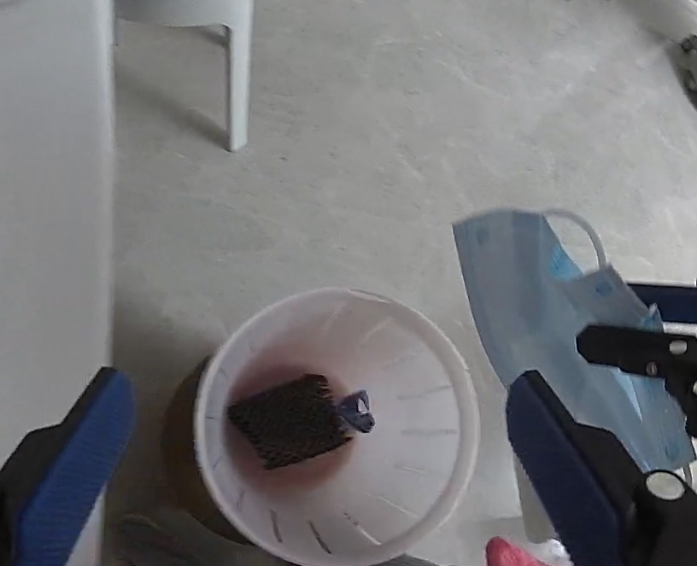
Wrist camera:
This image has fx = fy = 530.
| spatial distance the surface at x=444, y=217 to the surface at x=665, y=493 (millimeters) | 1077 |
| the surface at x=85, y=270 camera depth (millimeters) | 207 |
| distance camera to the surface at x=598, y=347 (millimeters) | 189 |
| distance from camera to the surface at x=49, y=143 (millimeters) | 214 |
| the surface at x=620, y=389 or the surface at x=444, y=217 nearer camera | surface at x=620, y=389 |
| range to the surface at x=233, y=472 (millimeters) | 505 |
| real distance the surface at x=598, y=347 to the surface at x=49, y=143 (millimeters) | 257 |
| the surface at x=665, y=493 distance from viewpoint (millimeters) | 71 |
